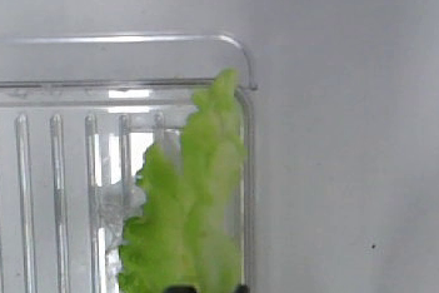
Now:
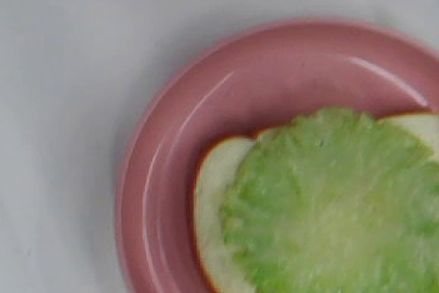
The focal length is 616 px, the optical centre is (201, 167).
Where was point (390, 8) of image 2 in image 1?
out of view
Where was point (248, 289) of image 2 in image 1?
out of view
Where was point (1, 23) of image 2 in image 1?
out of view
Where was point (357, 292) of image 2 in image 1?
out of view
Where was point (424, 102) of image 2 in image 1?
out of view
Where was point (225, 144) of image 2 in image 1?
out of view
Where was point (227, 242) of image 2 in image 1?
out of view
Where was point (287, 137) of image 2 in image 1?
out of view
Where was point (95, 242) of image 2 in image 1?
out of view
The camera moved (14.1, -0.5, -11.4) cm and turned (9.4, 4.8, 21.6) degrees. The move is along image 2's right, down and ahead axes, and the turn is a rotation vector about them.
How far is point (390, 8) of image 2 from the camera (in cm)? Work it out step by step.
Match in image 1: out of view, so can't triangulate
Estimated depth: about 34.4 cm
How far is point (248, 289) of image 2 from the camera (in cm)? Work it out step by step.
Match in image 1: out of view, so can't triangulate
Estimated depth: about 30.0 cm
